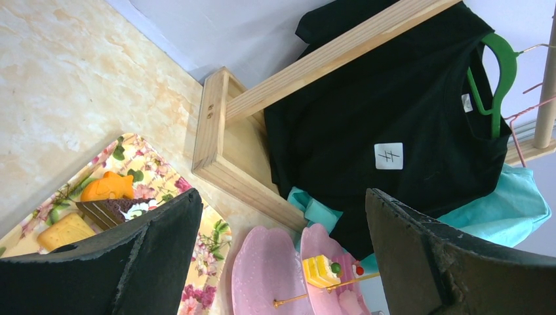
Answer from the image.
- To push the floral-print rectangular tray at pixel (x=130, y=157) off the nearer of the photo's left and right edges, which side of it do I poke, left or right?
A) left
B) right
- B
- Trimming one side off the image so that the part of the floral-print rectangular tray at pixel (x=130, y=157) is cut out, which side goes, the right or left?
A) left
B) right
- A
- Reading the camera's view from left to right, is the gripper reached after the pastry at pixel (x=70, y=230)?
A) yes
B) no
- A
